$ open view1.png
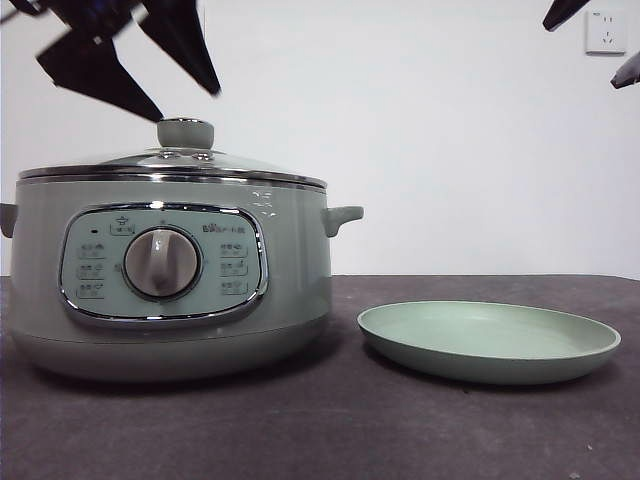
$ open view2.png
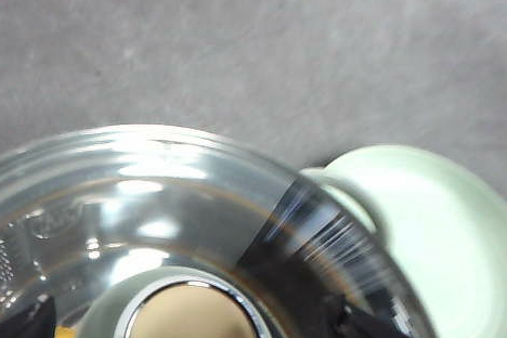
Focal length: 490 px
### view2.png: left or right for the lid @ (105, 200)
Left

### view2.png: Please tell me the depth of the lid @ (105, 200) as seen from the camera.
9.7in

